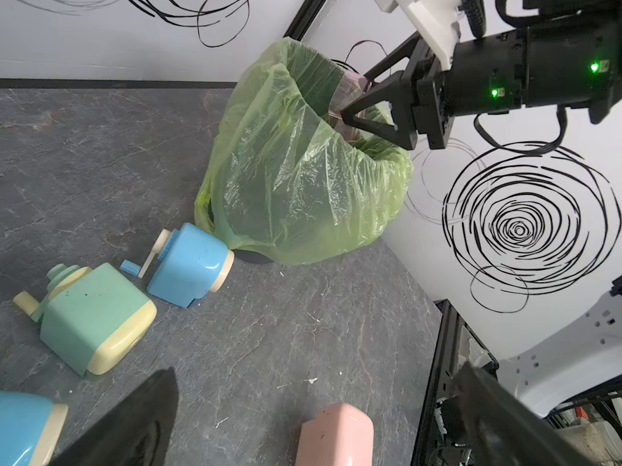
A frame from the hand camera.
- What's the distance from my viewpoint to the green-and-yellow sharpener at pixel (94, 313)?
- Roughly 23.7 centimetres.
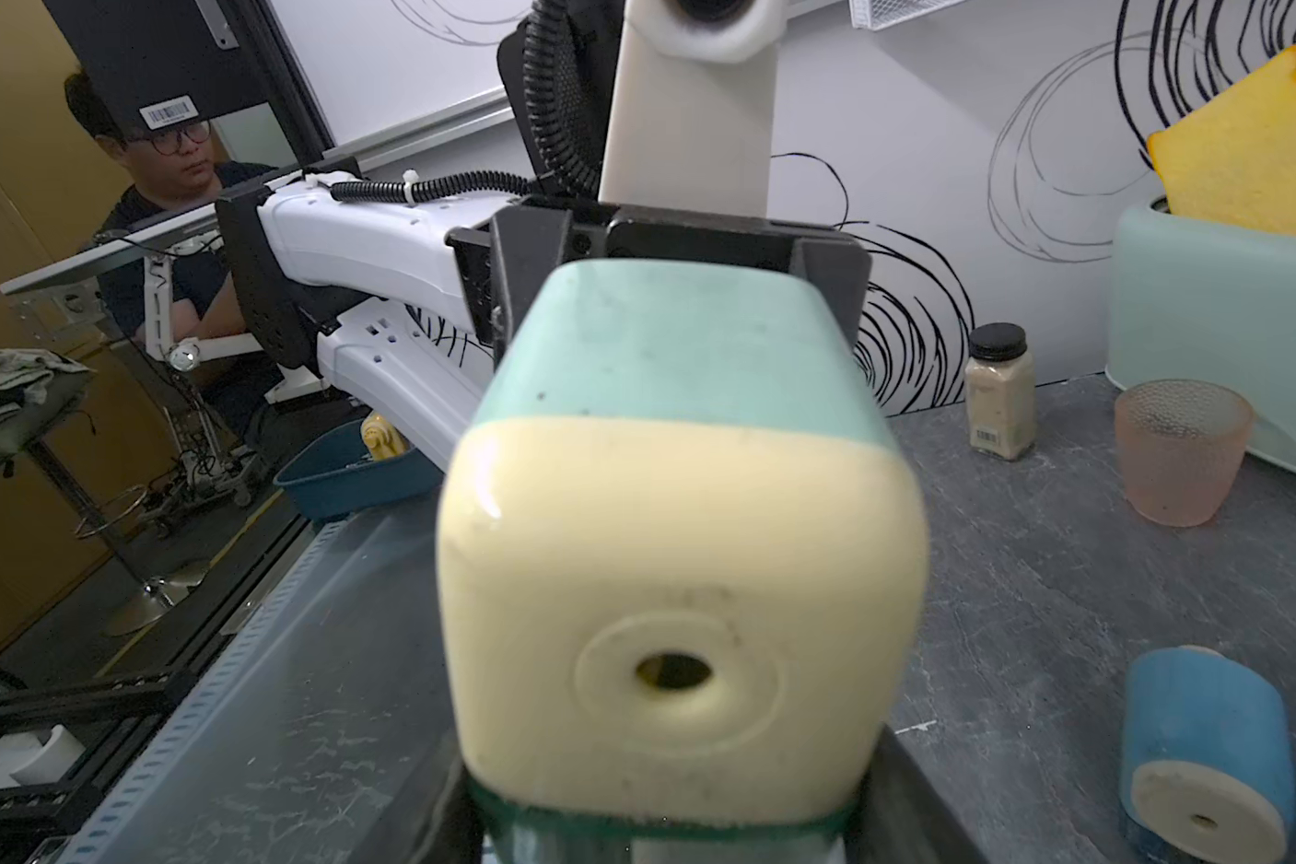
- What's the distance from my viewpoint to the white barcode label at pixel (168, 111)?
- Roughly 69.4 centimetres.
